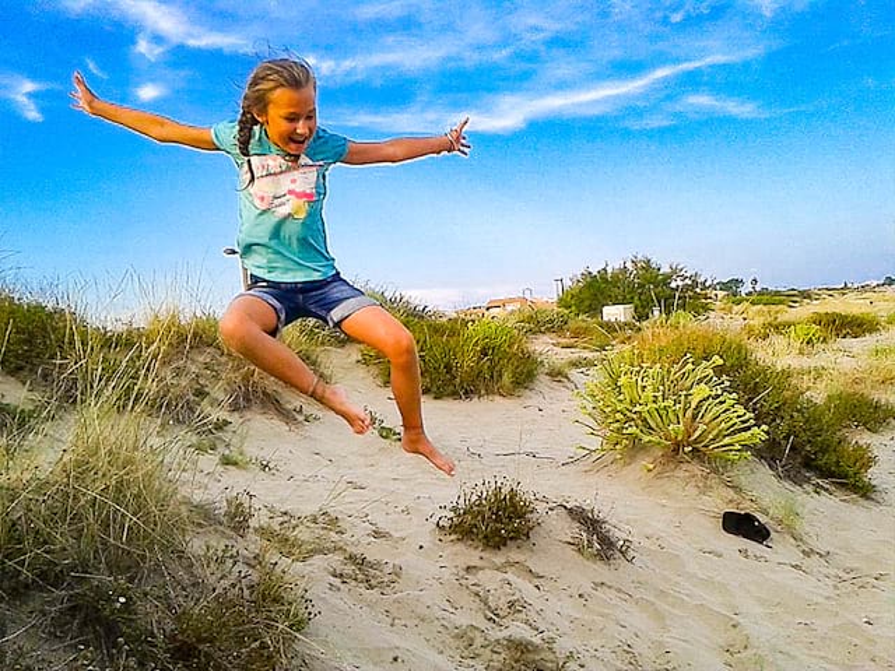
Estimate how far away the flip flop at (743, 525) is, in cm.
625.0
